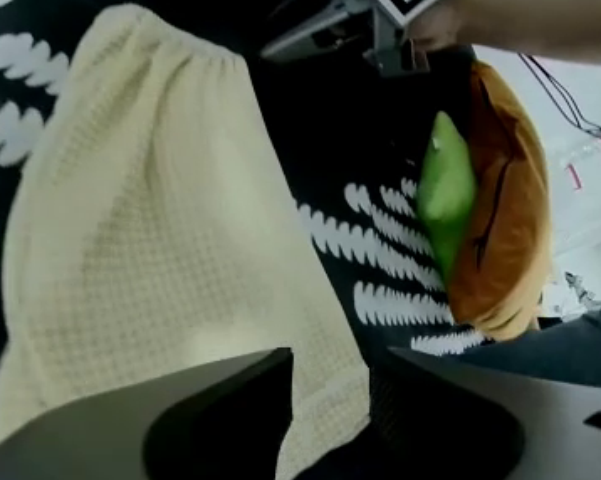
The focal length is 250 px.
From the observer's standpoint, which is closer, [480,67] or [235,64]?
[235,64]

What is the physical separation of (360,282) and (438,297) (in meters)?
0.21

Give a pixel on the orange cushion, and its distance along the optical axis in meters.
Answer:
(511, 210), 0.278 meters

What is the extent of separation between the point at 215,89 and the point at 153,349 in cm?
21.7

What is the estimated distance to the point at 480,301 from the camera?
27.3 cm

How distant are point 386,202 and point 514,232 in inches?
7.97

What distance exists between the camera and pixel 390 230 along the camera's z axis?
378 millimetres

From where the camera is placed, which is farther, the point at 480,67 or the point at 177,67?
the point at 480,67

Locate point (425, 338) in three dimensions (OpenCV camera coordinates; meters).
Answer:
(0.184, 0.151, 0.342)

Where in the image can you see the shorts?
[153,242]

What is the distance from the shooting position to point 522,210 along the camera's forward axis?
0.885ft

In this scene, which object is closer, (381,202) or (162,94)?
(162,94)

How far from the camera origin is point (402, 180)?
482 millimetres

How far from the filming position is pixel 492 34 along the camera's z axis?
15.3cm

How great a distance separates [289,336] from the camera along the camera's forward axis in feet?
0.60

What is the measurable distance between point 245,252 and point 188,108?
0.13 m

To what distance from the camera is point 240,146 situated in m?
0.21

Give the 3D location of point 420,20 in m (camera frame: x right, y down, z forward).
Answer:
(0.103, -0.196, 0.164)

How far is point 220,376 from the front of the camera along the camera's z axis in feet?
0.24
